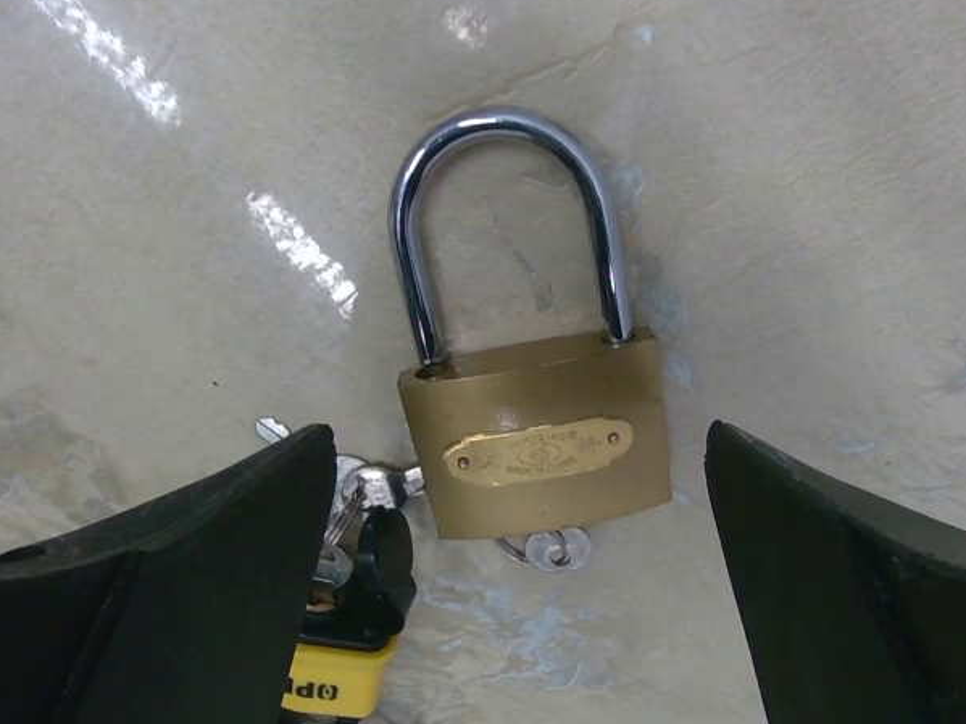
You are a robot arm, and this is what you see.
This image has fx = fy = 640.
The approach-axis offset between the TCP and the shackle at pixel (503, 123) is 5.5 cm.
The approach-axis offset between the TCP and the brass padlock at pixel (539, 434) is 0.8 cm.
